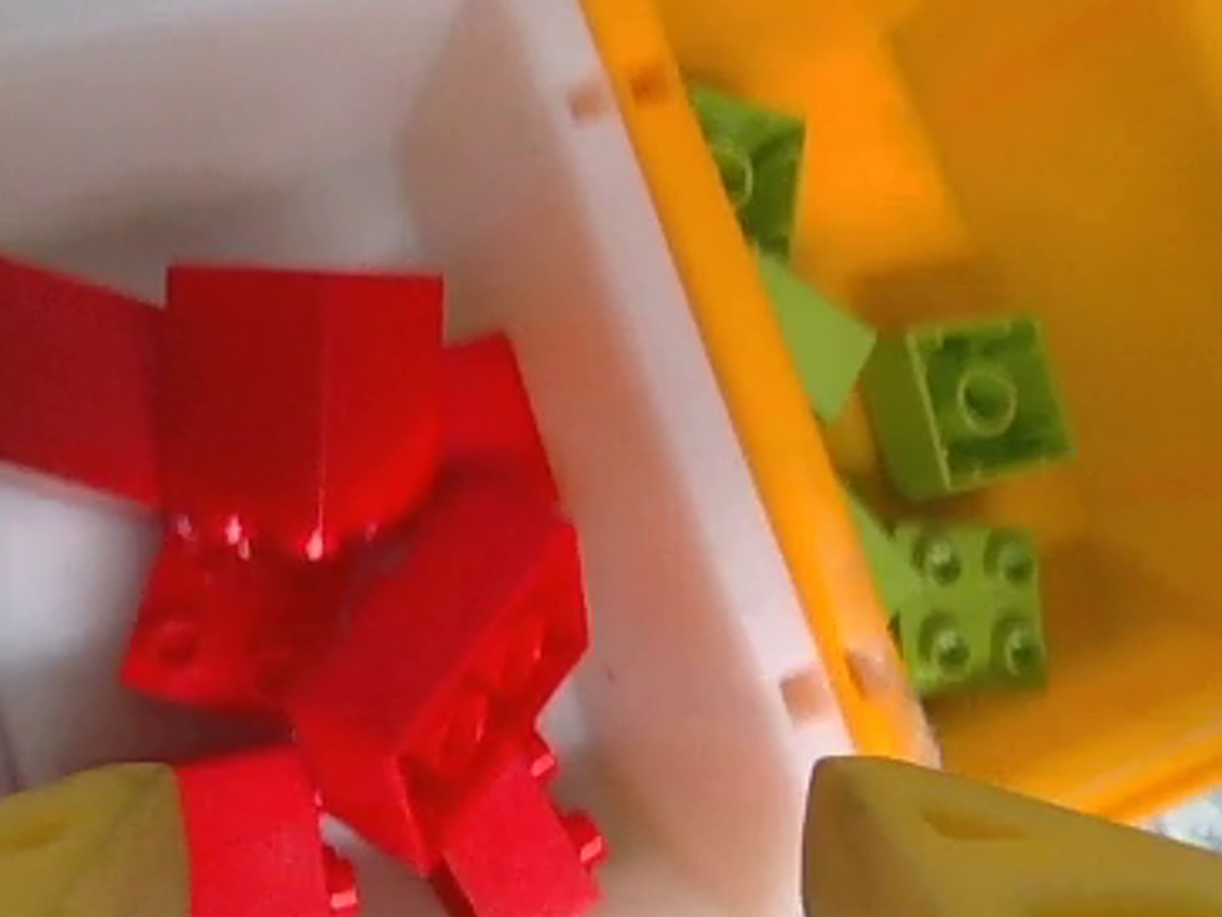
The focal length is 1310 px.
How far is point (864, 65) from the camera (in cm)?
29.4
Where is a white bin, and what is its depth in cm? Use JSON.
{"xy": [374, 89], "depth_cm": 22.2}
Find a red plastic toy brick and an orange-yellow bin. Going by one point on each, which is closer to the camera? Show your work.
Red plastic toy brick: at (45, 381), depth ≈ 20.4 cm
Orange-yellow bin: at (992, 11), depth ≈ 26.5 cm
Compare the depths: 20.4 < 26.5
Closer: red plastic toy brick
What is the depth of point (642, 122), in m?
0.190
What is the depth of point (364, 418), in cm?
19.8
